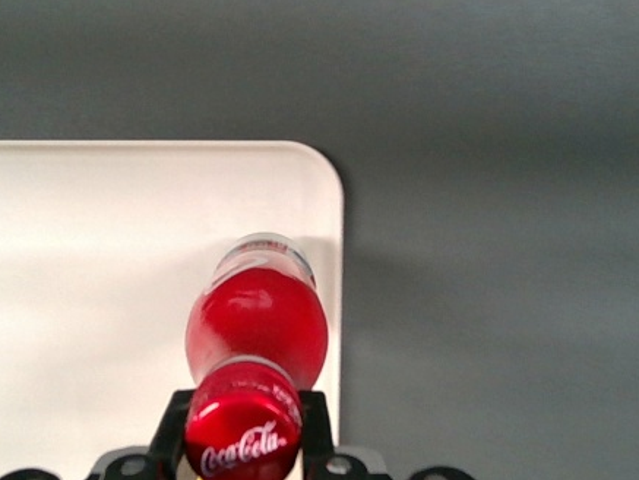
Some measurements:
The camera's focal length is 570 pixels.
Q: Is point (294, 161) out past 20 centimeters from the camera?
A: Yes
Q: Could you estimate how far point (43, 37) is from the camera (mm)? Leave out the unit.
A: 325
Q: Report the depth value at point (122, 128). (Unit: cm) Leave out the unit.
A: 33.0
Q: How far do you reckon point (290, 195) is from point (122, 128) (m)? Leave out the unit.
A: 0.109
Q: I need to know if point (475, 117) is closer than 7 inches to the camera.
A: No
